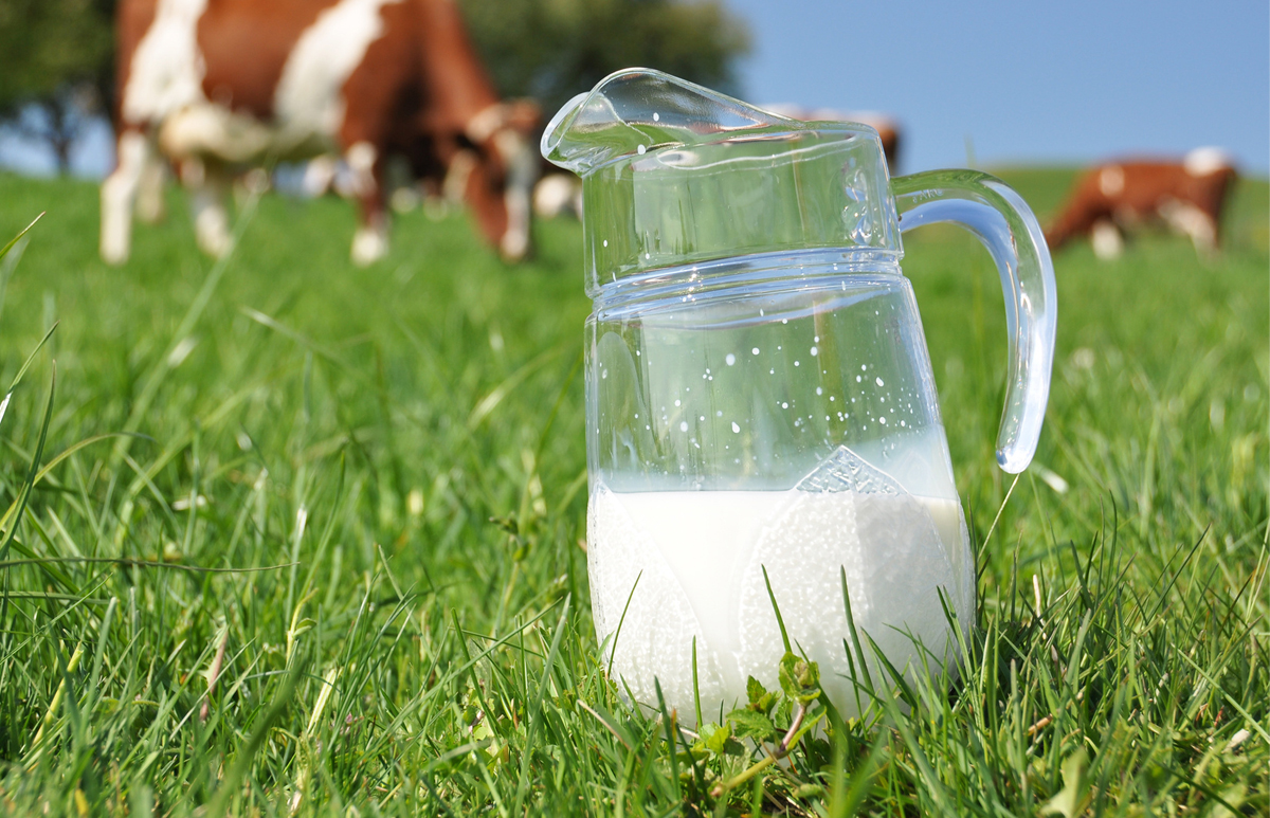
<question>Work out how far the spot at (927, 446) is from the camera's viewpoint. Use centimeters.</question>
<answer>43.8 cm</answer>
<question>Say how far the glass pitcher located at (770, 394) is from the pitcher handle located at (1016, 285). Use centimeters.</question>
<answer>11.0 cm</answer>
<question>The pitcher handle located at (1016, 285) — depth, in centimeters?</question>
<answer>46.2 cm</answer>
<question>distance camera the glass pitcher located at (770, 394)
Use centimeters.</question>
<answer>42.5 cm</answer>
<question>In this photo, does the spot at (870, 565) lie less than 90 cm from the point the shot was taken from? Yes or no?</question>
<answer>yes</answer>
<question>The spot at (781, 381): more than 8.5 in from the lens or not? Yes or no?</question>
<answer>yes</answer>
